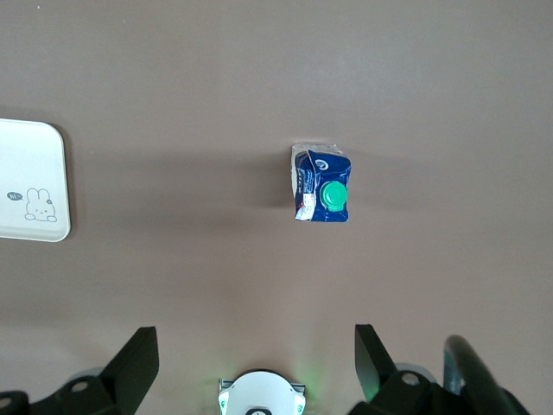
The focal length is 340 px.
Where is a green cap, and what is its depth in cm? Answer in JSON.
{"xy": [333, 190], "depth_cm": 39.7}
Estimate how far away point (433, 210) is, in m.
0.60
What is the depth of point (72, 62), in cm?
54.8
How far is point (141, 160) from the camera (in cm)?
59.1
